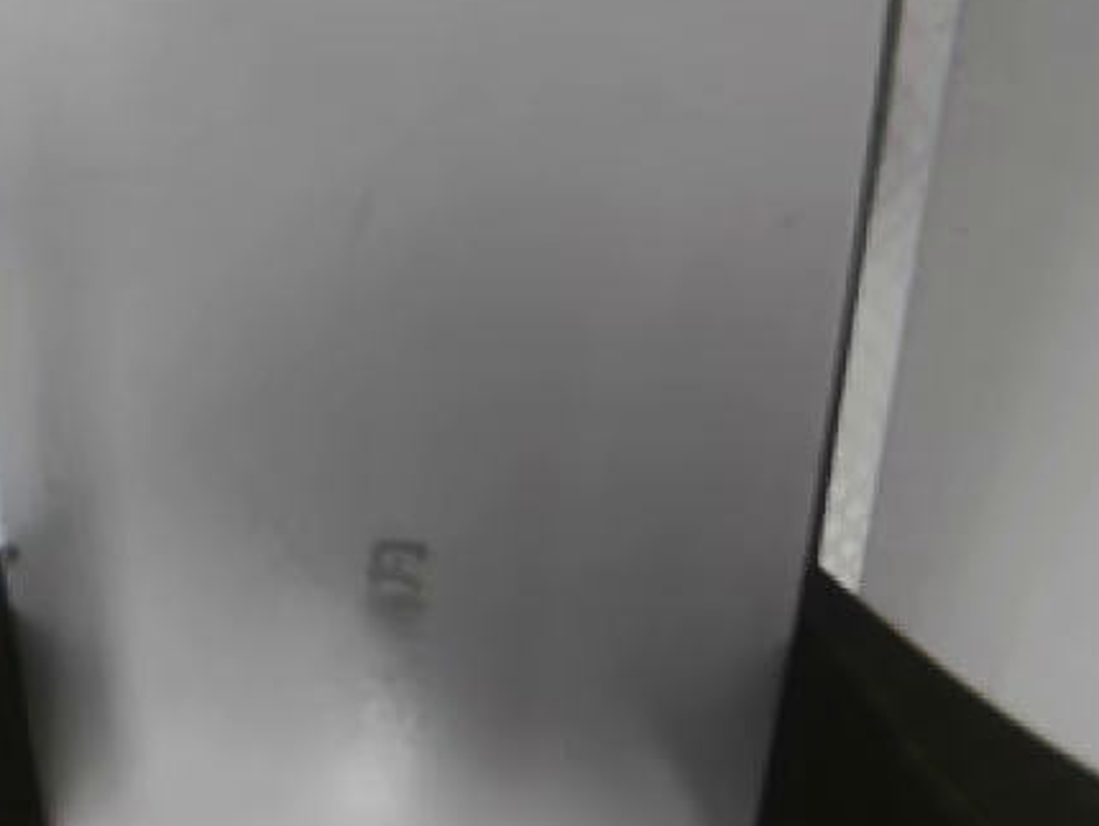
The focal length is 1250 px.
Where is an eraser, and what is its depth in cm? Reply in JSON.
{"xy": [397, 395], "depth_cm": 9.6}
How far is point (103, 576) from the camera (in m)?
0.103
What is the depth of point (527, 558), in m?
0.101
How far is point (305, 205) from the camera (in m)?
0.091
